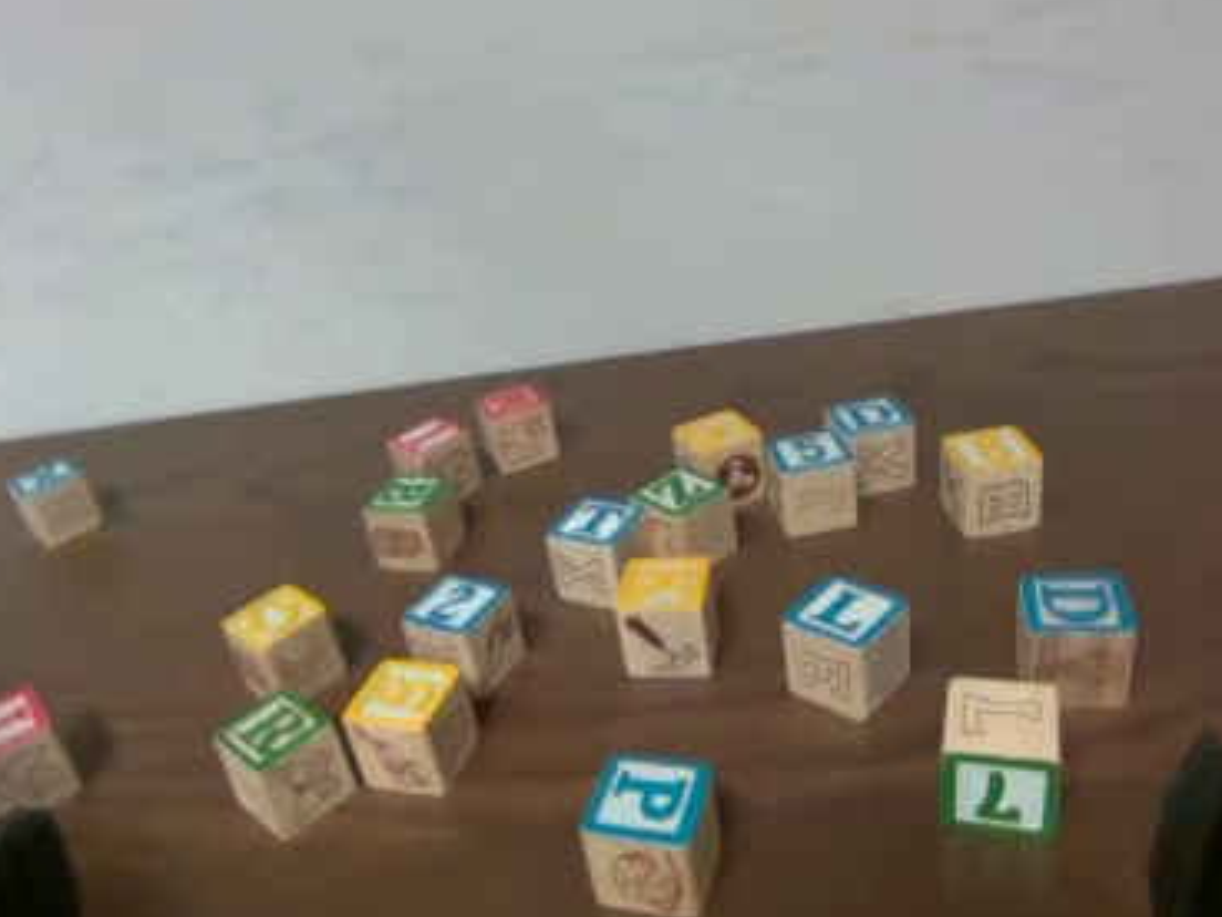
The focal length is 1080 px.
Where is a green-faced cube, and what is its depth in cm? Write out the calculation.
Pixel: (280, 749)
Edges: (249, 709), (321, 816)
Size in the image = sqrt((321 - 249)^2 + (816 - 709)^2) = 129 px
Real size: about 4.1 cm
Distance from the camera = focal length * real size / size in the image = 1080 * 4.1 / 129 = 34.3 cm
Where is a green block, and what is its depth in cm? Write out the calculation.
Pixel: (997, 789)
Edges: (944, 789), (1057, 801)
Size in the image = sqrt((1057 - 944)^2 + (801 - 789)^2) = 114 px
Real size: about 2.9 cm
Distance from the camera = focal length * real size / size in the image = 1080 * 2.9 / 114 = 27.5 cm
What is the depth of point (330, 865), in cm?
32.7
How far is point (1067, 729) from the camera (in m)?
0.33
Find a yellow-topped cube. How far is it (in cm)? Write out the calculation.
Pixel: (665, 596)
Edges: (667, 559), (667, 676)
Size in the image = 676 - 559 = 117 px
Real size: about 4.0 cm
Distance from the camera = focal length * real size / size in the image = 1080 * 4.0 / 117 = 36.9 cm
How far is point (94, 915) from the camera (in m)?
0.33
